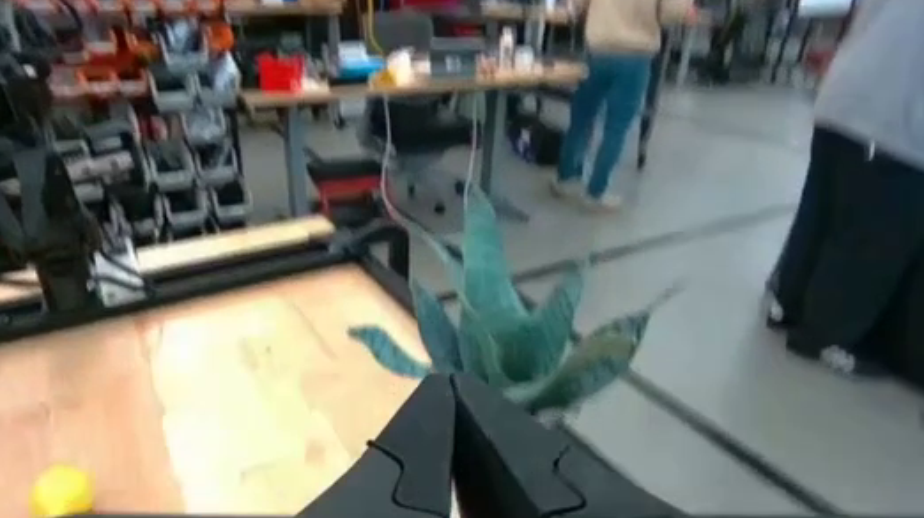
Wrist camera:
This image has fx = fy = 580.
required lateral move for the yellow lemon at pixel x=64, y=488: left
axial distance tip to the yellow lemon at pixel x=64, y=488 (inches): 9.6
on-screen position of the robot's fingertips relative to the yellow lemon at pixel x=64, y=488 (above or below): above
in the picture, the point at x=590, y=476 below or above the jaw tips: below
